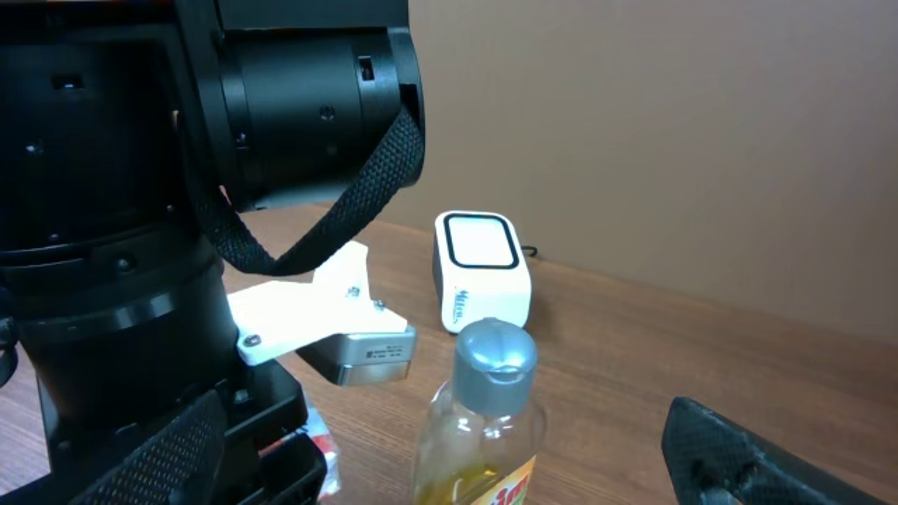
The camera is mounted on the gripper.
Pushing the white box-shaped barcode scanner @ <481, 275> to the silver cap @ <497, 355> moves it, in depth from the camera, closer
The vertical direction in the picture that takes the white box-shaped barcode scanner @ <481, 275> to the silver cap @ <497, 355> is down.
